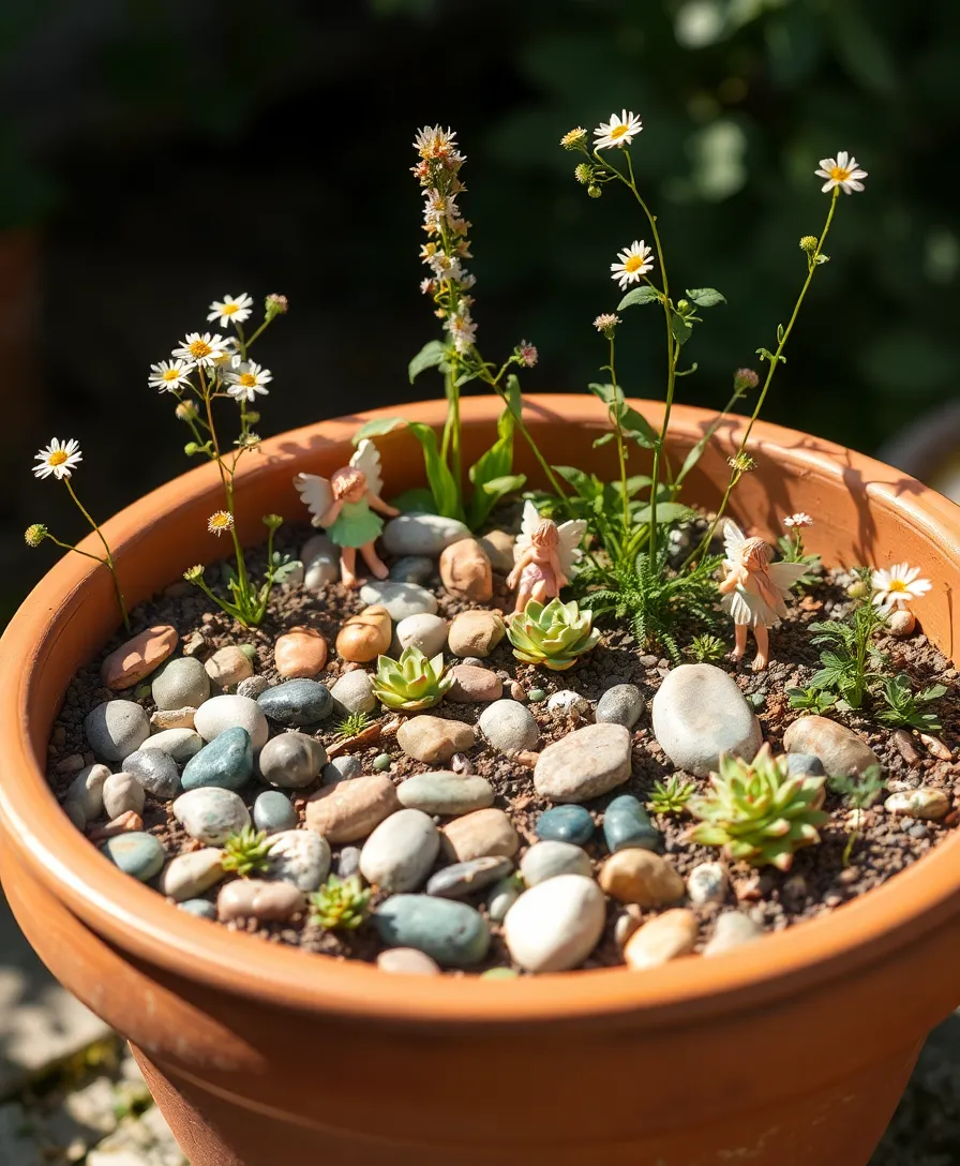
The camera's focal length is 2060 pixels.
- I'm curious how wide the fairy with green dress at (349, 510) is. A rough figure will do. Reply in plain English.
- Close to 0.04 m.
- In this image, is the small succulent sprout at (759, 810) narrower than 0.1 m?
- Yes.
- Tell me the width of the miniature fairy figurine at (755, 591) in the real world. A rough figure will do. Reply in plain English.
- My estimate is 0.04 m.
